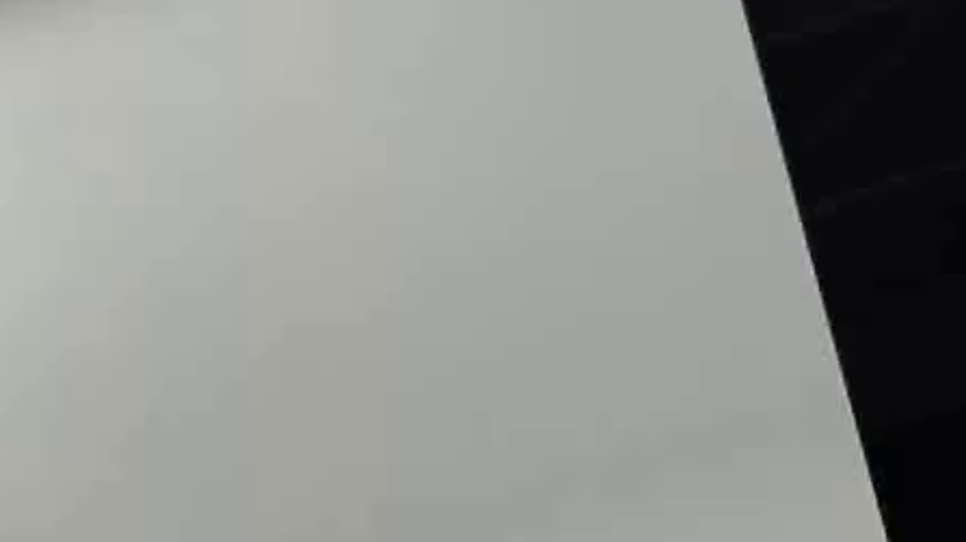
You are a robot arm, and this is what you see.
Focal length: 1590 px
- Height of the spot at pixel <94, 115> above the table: 0.000 m.
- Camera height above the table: 0.552 m.
